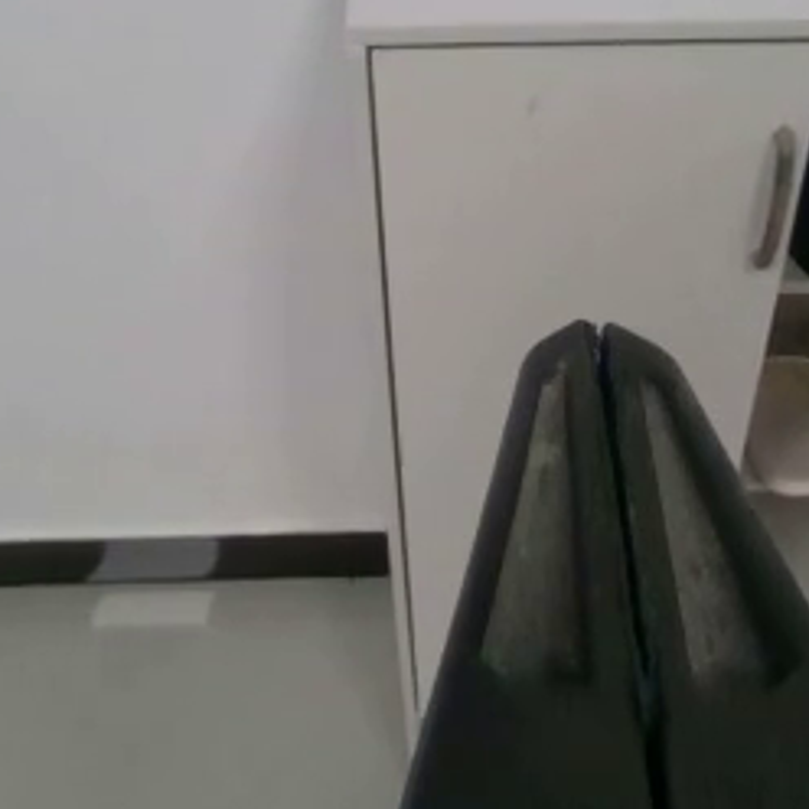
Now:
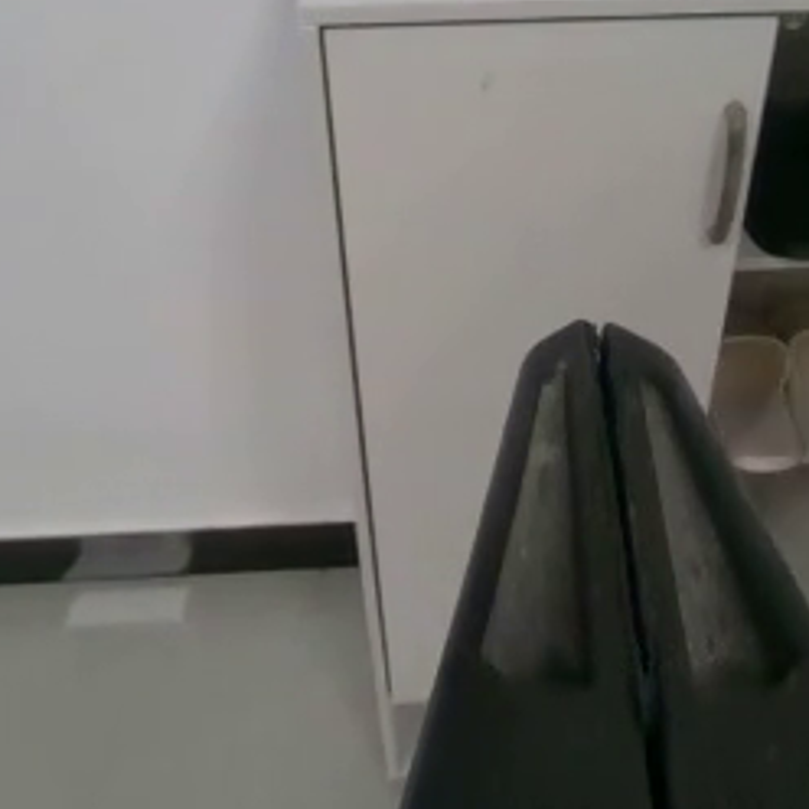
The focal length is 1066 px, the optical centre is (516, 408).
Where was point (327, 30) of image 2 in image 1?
[375, 51]
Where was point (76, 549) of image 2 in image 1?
[101, 552]
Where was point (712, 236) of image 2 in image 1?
[757, 260]
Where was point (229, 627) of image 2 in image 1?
[257, 634]
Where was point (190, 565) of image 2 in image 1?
[216, 571]
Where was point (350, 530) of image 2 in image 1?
[382, 539]
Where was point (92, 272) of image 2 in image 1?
[130, 278]
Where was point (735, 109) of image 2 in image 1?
[784, 134]
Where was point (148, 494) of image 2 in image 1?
[179, 498]
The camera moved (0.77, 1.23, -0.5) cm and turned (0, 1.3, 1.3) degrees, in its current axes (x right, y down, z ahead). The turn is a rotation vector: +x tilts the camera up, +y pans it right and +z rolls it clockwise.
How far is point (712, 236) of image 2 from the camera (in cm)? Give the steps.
In image 1: (757, 260)
Lens distortion: small
Corrected for the turn = (757, 260) rotated by (0, -1.3, -1.3) degrees = (728, 256)
Parallax in y = 256 - 236 = 20 px
Pixels from centre = 256 - 408 = -152 px
Depth = (focal length * move down - pixels from centre * move ahead) / parallax = (1066 * 1.23 - (-152) * (-0.5)) / 20 = (1311.18 - 76) / 20 = 1235.18 / 20 = 61.8 cm
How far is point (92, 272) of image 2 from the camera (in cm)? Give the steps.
In image 1: (130, 278)
Lens distortion: small
Corrected for the turn = (130, 278) rotated by (0, -1.3, -1.3) degrees = (100, 286)
Parallax in y = 286 - 272 = 14 px
Pixels from centre = 286 - 408 = -122 px
Depth = (focal length * move down - pixels from centre * move ahead) / parallax = (1066 * 1.23 - (-122) * (-0.5)) / 14 = (1311.18 - 61) / 14 = 1250.18 / 14 = 89.3 cm
